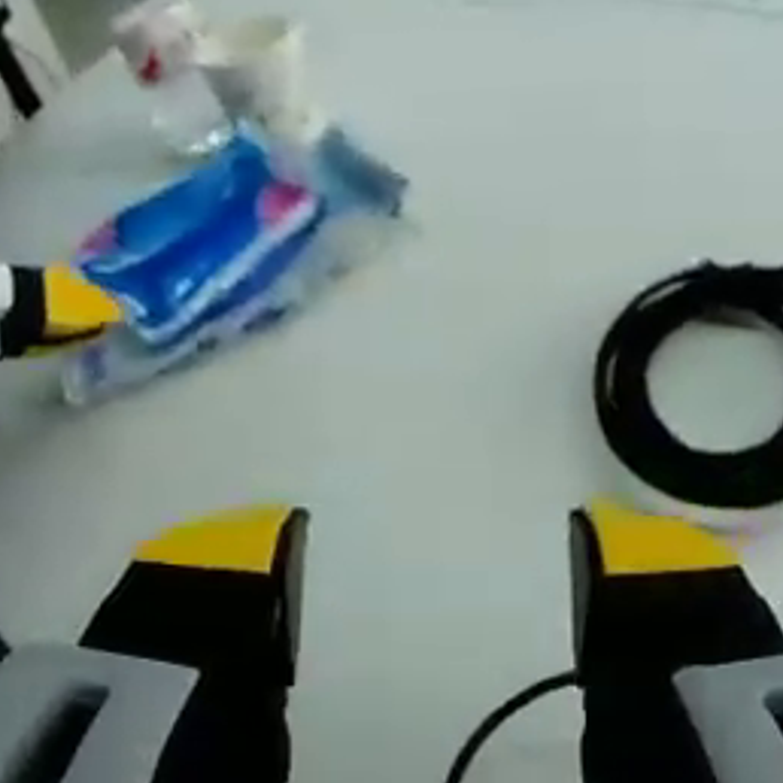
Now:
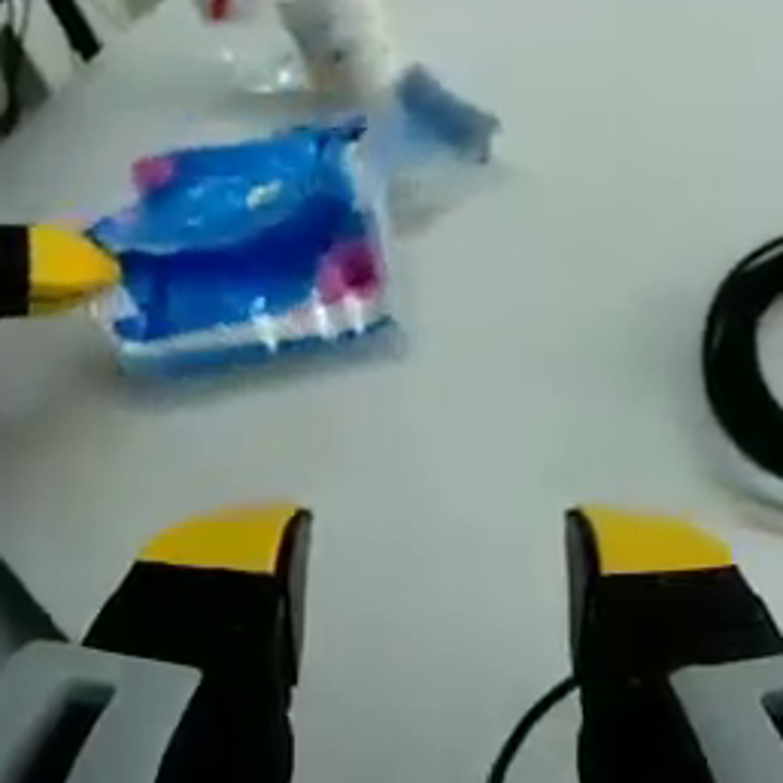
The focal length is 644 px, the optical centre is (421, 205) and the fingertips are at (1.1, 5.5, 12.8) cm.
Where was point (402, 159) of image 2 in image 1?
[323, 214]
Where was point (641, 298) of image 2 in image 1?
[542, 339]
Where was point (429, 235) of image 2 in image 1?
[348, 286]
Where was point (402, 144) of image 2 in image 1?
[323, 200]
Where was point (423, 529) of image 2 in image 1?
[357, 553]
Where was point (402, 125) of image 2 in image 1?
[323, 184]
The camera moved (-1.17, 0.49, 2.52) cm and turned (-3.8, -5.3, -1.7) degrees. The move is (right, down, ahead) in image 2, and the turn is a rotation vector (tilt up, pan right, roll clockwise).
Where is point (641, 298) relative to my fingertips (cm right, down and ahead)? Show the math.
Match in image 1: (542, 339)
Lens distortion: too large to triangulate
Depth ≈ 24.2 cm
Right of the camera ≈ 8.7 cm
Down from the camera ≈ 3.7 cm
Offset = (right, down, depth) - fingertips = (8.7, 3.7, 24.2) - (1.1, 5.5, 12.8) = (7.6, -1.8, 11.4) cm
If I closed now, would that point be between the fingertips? no
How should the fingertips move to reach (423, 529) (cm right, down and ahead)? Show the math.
Match in image 1: (357, 553)
Lens distortion: too large to triangulate
Depth ≈ 19.8 cm
Right of the camera ≈ 0.1 cm
Down from the camera ≈ 11.0 cm
Offset = (right, down, depth) - fingertips = (0.1, 11.0, 19.8) - (1.1, 5.5, 12.8) = (-1.0, 5.5, 7.0) cm
If I closed now, would that point be between the fingertips? no
